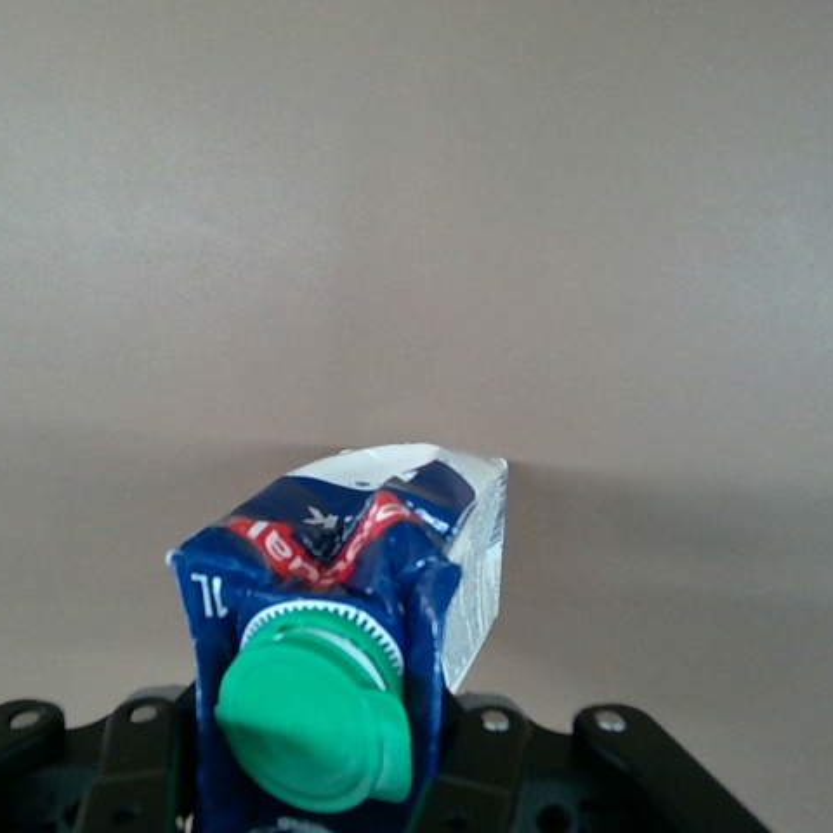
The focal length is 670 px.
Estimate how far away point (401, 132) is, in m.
0.31
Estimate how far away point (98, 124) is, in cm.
32.8
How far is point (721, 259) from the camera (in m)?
0.31
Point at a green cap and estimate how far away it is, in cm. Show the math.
Pixel: (309, 710)
Edge pixels: (218, 719), (400, 695)
Apparent span = √((400 − 218)² + (719 − 695)²) = 184 px
Physical span ≈ 3.2 cm
Depth = focal length × physical span / apparent span = 670 × 3.2 / 184 = 11.7 cm
